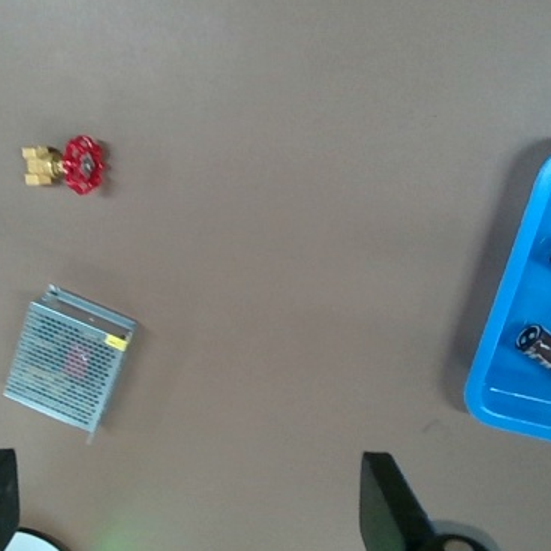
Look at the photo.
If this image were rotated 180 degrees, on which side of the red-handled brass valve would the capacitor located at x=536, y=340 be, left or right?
left
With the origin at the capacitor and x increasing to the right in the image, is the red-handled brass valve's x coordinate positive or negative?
negative
